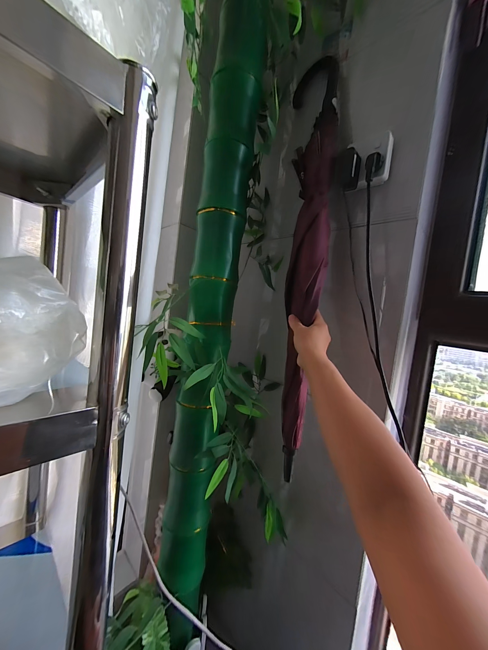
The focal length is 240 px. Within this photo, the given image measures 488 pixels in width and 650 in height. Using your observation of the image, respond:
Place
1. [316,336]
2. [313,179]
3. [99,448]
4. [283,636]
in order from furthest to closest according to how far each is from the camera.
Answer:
[283,636]
[313,179]
[316,336]
[99,448]

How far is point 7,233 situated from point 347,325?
78.5 centimetres

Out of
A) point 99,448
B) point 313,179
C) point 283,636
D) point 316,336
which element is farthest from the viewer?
point 283,636

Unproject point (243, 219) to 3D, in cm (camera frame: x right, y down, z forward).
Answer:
(0.0, -25.2, 56.7)

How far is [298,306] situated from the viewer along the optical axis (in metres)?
0.467

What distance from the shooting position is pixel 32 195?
1.406ft

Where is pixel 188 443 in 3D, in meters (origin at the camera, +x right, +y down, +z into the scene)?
(-0.133, 0.283, 0.570)

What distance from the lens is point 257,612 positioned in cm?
74.3

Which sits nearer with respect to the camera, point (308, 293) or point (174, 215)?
point (308, 293)

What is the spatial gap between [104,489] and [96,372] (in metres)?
0.118

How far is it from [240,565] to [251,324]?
0.703 metres

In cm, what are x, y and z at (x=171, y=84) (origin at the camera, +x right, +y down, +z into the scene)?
(-12.7, -42.0, 41.7)

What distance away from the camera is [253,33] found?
18.84 inches

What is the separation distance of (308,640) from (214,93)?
143.0 centimetres

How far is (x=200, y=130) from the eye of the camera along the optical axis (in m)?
0.630

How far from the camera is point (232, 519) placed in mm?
708

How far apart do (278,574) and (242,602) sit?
0.486ft

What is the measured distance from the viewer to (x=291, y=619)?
2.306 ft

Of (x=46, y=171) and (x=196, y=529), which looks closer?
(x=46, y=171)

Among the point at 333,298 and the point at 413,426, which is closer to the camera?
the point at 413,426

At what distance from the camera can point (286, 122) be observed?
0.828 metres

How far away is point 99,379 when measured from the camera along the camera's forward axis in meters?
0.229

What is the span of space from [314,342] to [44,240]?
0.534 m
